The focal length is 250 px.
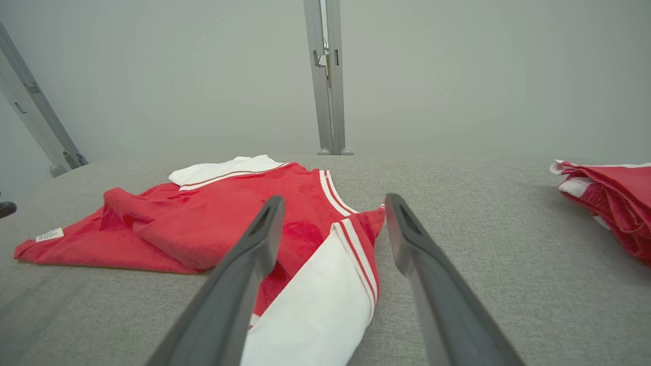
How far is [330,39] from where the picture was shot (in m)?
0.60

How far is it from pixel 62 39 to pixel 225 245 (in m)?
1.00

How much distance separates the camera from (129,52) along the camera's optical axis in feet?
2.30

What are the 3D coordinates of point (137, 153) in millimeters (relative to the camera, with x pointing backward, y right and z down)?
(-908, -689, -103)

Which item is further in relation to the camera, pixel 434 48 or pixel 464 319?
pixel 434 48

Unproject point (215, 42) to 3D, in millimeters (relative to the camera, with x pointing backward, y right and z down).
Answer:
(-648, -285, -364)

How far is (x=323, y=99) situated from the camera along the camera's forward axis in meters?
0.68

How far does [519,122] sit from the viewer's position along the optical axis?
2.032ft

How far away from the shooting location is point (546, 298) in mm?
190

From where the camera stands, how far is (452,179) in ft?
1.12

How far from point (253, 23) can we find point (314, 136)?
0.33 meters

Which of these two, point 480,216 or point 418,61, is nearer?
point 480,216

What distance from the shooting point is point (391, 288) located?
0.21m

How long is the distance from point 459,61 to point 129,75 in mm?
921

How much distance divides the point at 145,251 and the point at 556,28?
32.41 inches

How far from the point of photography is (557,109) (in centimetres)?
58.6

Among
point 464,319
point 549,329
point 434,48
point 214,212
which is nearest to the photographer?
point 464,319
